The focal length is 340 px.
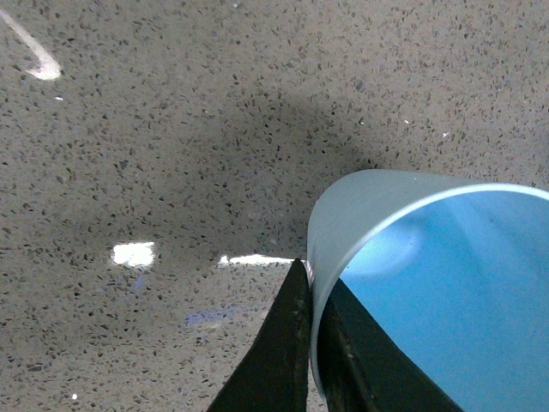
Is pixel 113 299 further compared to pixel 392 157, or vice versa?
pixel 392 157

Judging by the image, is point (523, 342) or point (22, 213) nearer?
point (523, 342)

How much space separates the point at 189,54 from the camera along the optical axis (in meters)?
0.151

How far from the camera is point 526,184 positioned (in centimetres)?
20.5

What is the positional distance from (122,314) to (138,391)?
0.040 meters

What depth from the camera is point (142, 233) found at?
0.510 ft

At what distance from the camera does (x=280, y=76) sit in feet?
0.530

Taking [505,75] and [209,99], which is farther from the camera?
[505,75]

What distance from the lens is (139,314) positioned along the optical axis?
0.524ft

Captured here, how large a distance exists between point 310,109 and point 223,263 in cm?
8.6

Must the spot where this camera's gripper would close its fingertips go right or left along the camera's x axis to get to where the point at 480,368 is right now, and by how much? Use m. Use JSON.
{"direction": "right", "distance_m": 0.061}

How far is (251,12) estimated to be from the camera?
15.5cm

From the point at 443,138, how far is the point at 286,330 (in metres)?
0.160

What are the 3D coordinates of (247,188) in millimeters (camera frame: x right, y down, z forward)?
(-13, -11, 164)

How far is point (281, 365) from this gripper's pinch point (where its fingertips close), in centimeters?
4.1

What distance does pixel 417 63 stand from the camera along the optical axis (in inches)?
6.98

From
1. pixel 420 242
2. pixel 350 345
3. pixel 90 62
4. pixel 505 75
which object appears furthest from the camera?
pixel 505 75

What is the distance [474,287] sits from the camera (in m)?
0.133

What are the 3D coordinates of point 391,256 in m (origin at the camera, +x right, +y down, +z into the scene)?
(0.058, 0.022, 0.170)

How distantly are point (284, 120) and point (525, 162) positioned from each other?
0.151m

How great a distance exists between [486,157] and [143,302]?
0.200 m

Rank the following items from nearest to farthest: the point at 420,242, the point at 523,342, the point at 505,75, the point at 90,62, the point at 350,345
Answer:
the point at 350,345 → the point at 523,342 → the point at 90,62 → the point at 420,242 → the point at 505,75

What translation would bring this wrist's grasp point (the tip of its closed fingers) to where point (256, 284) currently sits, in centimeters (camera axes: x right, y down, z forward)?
(-1.7, 1.5, 7.0)

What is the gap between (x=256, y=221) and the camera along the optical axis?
168 millimetres

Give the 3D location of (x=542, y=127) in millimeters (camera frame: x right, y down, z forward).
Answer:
(161, -50, 203)

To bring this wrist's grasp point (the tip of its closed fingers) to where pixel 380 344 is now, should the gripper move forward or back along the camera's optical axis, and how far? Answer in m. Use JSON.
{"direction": "back", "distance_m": 0.034}
